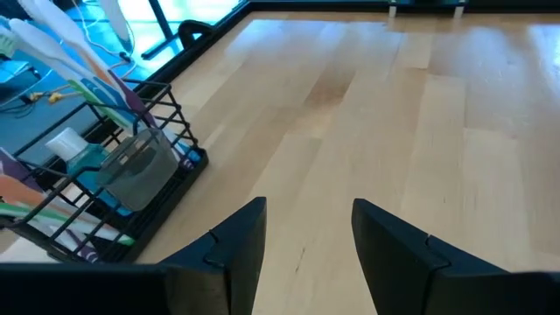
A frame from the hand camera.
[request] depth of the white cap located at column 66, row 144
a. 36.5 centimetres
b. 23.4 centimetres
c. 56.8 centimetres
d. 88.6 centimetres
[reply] b
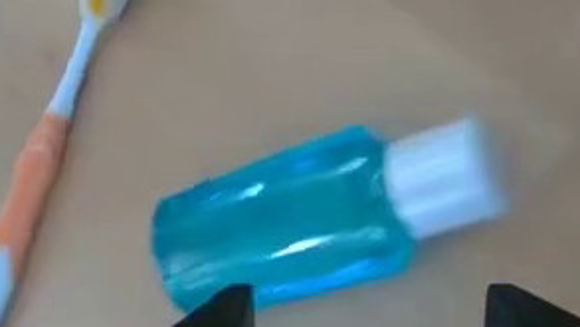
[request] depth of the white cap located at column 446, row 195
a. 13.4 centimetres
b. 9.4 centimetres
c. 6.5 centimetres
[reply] a
